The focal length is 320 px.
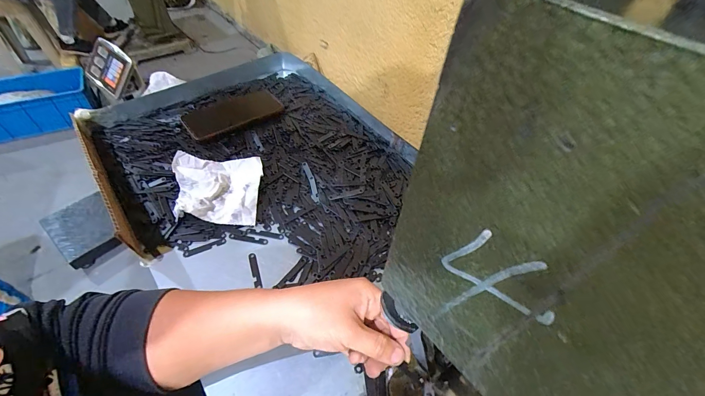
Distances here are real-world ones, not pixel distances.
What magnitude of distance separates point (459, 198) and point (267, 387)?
31.6 centimetres

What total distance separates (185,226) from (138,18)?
2390 millimetres

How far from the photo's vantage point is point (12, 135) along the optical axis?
163.5cm

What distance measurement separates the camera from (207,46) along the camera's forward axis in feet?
8.026

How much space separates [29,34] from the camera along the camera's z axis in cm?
191.8

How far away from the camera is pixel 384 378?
319mm

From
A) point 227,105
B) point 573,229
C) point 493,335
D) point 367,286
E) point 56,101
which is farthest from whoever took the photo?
point 56,101

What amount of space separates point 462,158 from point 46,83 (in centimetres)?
241.0

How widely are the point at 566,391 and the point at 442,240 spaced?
5.0cm

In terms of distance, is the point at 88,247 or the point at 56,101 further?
the point at 56,101

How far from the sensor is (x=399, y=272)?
126mm

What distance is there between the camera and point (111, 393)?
26.7 centimetres

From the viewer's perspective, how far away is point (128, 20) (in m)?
2.118

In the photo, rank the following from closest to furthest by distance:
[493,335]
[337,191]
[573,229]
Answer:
[573,229], [493,335], [337,191]

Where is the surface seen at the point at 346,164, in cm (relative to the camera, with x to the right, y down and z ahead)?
(-0.9, -5.4, 51.1)

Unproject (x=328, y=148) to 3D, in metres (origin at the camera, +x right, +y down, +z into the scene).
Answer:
(-0.040, -0.083, 0.531)

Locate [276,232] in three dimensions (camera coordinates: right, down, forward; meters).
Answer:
(-0.104, 0.047, 0.432)

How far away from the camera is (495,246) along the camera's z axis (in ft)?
0.260

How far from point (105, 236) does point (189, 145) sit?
1.006 m

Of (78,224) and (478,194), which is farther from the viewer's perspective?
(78,224)

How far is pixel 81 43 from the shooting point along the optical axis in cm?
189.1

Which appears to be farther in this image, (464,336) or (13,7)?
(13,7)

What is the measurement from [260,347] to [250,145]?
34.2 cm
